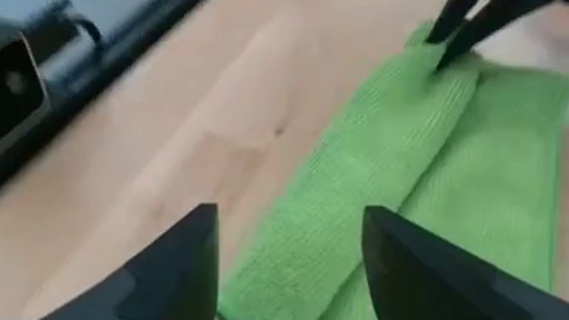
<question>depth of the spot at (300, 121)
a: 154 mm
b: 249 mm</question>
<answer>b</answer>
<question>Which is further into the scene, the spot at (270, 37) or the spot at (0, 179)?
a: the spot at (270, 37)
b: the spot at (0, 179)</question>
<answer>a</answer>
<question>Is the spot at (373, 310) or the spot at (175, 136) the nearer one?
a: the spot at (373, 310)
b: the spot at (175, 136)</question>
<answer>a</answer>
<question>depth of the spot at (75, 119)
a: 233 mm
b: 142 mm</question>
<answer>a</answer>
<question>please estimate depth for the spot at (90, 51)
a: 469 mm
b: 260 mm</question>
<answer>b</answer>
